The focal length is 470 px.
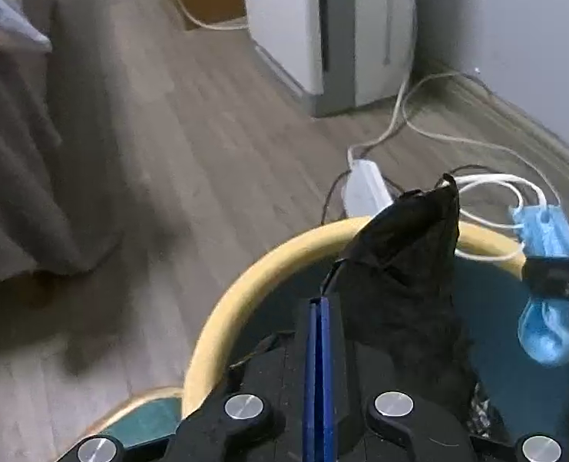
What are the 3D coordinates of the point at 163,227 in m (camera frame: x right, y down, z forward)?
(-0.192, -0.004, 0.733)

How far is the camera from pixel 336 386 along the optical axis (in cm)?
8.9

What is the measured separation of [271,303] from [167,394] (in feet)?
0.310

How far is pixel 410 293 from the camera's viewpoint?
14.2 cm

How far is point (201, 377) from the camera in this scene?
10.18 inches

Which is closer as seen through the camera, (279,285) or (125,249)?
(279,285)

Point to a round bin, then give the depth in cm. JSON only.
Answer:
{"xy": [243, 295], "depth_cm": 29.8}

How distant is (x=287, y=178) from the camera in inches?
31.12

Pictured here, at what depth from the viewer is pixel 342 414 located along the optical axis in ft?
0.266

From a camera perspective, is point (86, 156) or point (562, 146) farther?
point (86, 156)

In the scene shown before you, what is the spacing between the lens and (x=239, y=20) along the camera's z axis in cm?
131.9

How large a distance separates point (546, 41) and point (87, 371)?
825 millimetres

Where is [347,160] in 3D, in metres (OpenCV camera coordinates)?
(0.109, -0.123, 0.811)

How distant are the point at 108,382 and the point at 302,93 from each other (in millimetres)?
648

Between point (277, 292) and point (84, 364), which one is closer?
point (277, 292)

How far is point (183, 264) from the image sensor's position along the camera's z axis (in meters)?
0.676

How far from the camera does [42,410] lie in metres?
0.519

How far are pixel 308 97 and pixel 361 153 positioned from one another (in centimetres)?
17.1
